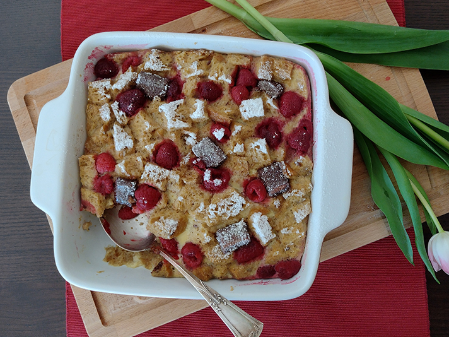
[request] How long is it, the green tulip leaf near column 410, row 205?
A) 14 cm
B) 30 cm
[reply] A
[request] Along its longest axis, how long is the baking dish handle near column 337, row 170?
A) 5 cm
B) 10 cm
[reply] B
[request] please estimate depth for the green tulip leaf near column 410, row 205
A) 91 cm
B) 62 cm
C) 42 cm
[reply] C
[request] Depth to the spoon handle near column 223, row 307, please.
A) 27 cm
B) 55 cm
C) 39 cm
D) 78 cm
[reply] C
[request] Determine whether the baking dish handle near column 337, row 170 is narrower than 6 cm.
A) Yes
B) No
[reply] A
